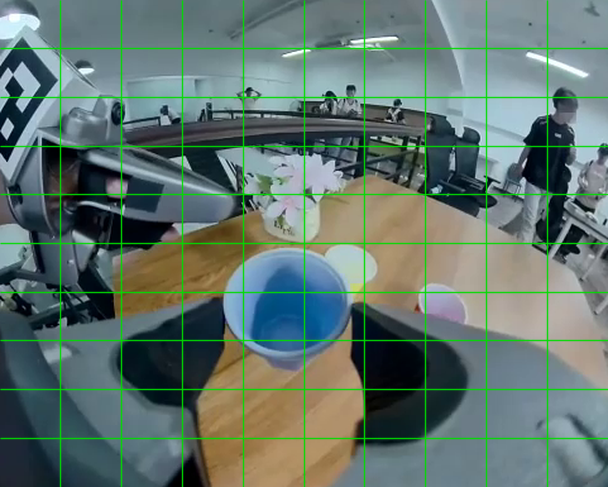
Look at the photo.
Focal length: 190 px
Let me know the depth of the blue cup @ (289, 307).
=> 5.0 inches
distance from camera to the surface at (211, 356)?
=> 3.2 inches
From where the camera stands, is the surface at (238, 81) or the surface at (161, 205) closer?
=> The surface at (161, 205)
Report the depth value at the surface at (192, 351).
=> 2.6 inches
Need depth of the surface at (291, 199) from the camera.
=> 11.5 inches
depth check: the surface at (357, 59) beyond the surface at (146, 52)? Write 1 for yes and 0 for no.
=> 1
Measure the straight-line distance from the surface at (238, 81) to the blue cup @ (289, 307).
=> 252.2 inches
